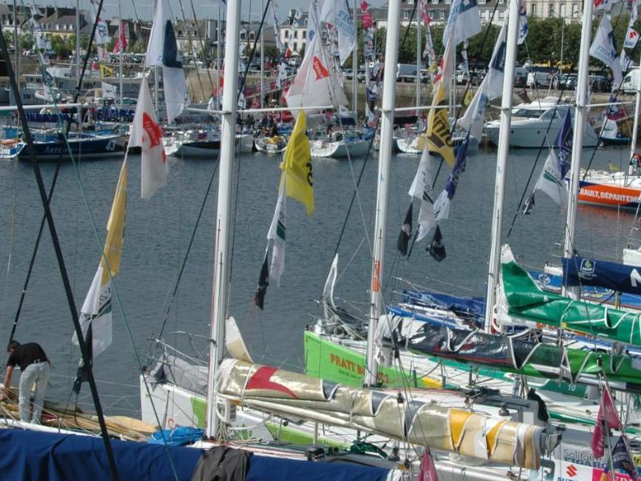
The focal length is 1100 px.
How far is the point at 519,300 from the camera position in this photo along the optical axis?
22.6 metres

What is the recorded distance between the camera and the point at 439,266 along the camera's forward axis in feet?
140

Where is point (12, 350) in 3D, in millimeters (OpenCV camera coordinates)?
(-5358, 1920, 19552)

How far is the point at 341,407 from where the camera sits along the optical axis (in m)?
16.7

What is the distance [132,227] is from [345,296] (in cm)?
1450

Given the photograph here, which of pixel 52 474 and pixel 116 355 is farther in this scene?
pixel 116 355

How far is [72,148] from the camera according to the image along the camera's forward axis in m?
69.0

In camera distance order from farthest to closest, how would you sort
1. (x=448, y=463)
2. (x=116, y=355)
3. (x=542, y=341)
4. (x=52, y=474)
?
(x=116, y=355), (x=542, y=341), (x=448, y=463), (x=52, y=474)

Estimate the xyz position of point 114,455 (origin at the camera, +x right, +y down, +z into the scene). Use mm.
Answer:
(-2585, 2698, 14071)

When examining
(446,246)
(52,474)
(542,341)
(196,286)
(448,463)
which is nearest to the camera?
(52,474)

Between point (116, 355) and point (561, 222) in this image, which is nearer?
point (116, 355)

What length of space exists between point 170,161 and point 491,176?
70.0ft

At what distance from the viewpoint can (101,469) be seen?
13.9 m

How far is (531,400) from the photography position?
62.0 ft

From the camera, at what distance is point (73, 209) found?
170 feet

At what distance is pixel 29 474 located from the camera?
14079 mm

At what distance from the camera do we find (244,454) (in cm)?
1382

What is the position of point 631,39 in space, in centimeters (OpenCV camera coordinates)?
(1296, -837, 4481)

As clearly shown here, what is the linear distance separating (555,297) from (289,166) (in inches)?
287

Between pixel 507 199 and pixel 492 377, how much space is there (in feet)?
122

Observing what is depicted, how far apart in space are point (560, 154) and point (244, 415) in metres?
11.4

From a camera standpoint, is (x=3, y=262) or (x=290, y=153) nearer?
(x=290, y=153)

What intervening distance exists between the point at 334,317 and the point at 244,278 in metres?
13.8
